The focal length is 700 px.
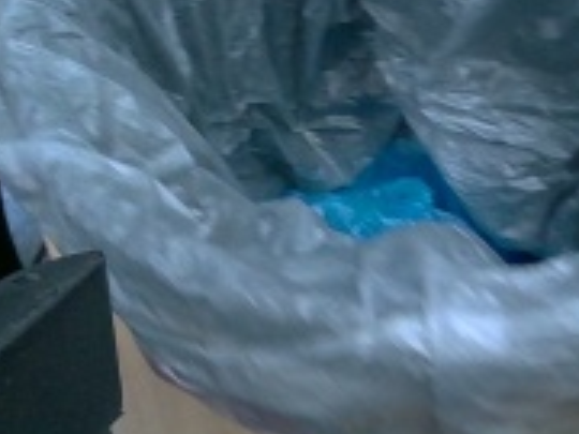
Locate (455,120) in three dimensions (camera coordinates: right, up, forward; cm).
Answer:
(7.8, 4.5, 32.2)

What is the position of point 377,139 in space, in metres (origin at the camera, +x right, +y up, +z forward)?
(0.047, 0.040, 0.359)

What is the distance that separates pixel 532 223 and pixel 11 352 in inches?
11.02

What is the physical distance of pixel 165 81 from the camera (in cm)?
28.3

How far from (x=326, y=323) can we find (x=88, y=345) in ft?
0.20

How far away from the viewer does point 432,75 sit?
322 millimetres

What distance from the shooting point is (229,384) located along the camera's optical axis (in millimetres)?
144

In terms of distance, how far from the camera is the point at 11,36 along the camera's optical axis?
0.664 ft

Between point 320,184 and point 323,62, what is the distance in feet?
0.20

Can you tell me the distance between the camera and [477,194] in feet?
1.04

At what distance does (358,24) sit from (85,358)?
0.917 ft

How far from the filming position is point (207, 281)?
0.473 ft

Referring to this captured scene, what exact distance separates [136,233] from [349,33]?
21.9 cm

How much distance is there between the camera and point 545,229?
1.016 feet

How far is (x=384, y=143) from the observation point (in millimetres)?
359

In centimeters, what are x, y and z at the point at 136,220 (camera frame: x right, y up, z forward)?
(-3.1, -0.1, 15.2)

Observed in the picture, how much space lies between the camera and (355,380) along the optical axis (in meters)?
0.14
